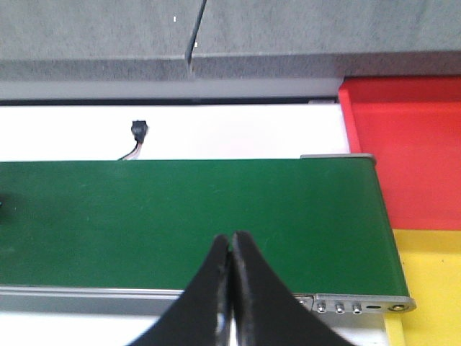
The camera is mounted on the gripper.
What's the left-right separation from the fingertips to the yellow tray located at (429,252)?
right by 20.6 cm
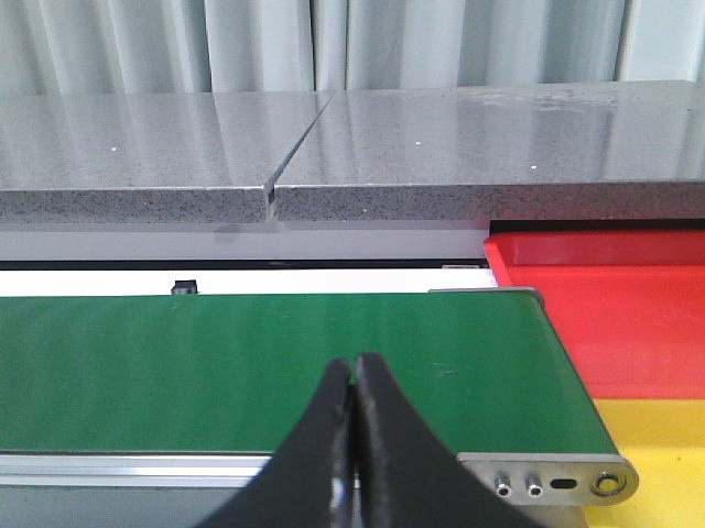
What's the left-right separation from the fingertips to the yellow tray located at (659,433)?
right by 18.5 cm
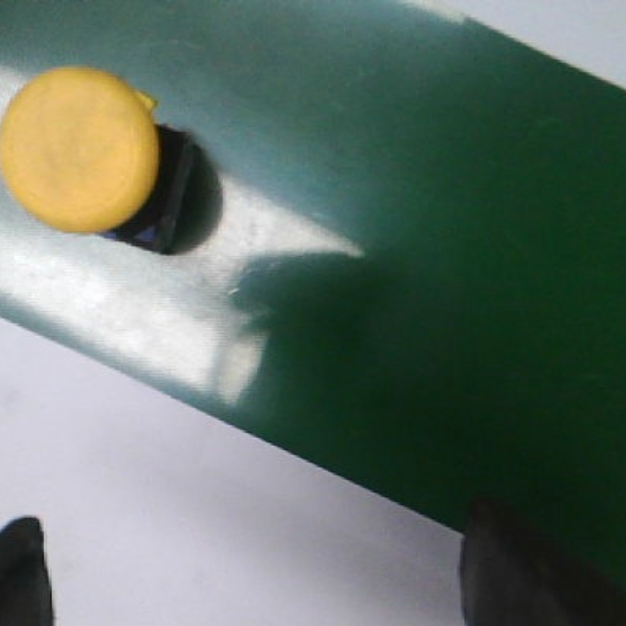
What's the left-right separation from the fingertips to the yellow button?
left by 4.1 cm
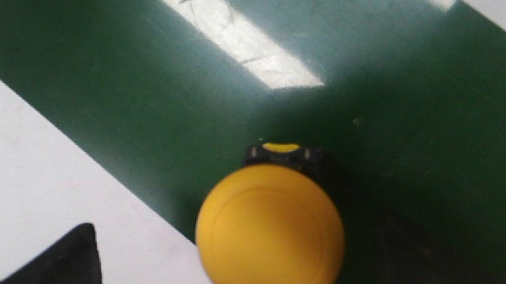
What's the left-right separation from the fingertips to the yellow button?
right by 0.7 cm
